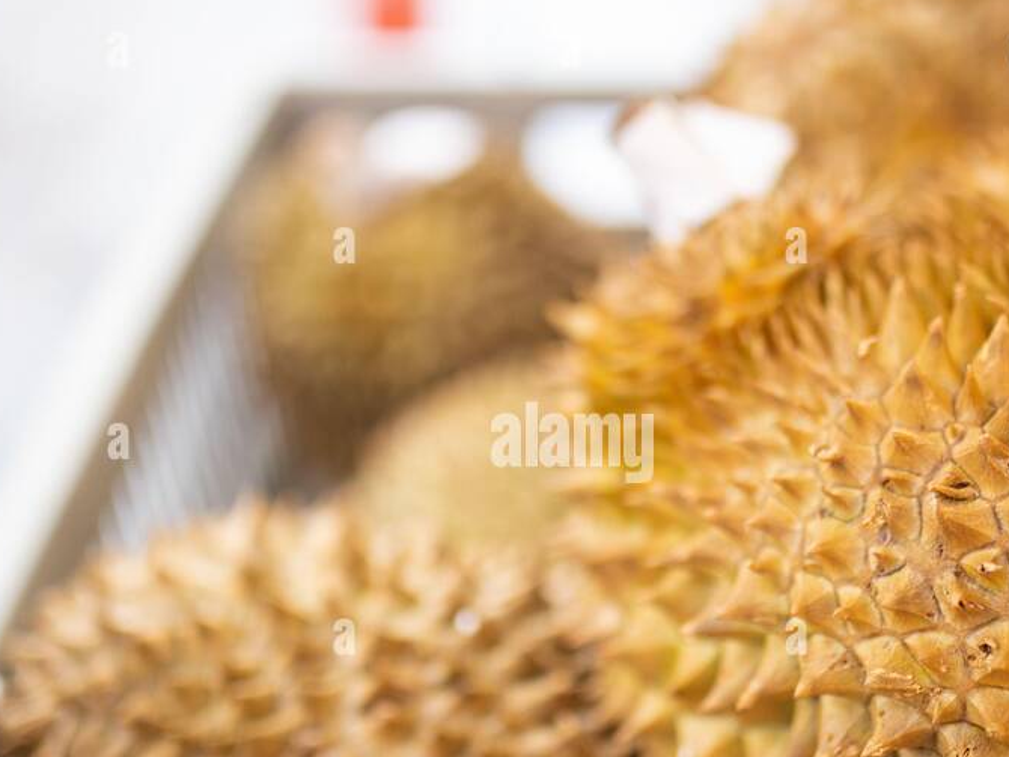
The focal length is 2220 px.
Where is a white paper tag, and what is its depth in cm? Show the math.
Location: (701, 160)
Endpoints: (633, 172), (795, 143)
Apparent size = sqrt((795 - 633)**2 + (172 - 143)**2) = 165 px
Real size ~ 5.9 cm
Distance = focal length * real size / apparent size = 2220 * 5.9 / 165 = 79.4 cm
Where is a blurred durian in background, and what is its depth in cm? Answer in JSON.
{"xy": [919, 51], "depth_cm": 89.4}
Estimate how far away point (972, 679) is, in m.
0.612
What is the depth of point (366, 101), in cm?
122.8
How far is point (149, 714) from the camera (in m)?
0.764
